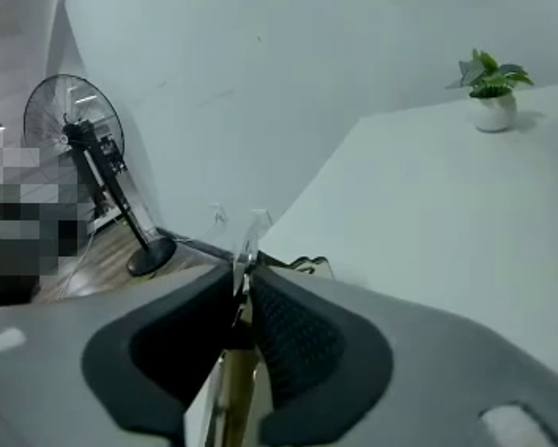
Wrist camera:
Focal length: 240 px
1. Say the depth of point <96, 249>. I need it in m.
2.08 m
2. Please tell me the depth of point <142, 217> as seen from the camera. I need it in m.
2.05 m
3. Which is further into the scene, point <421, 36> or point <180, 194>?
Point <180, 194>
4. How far is point <166, 49> away from point <421, 36>? I need it in m.
0.86 m
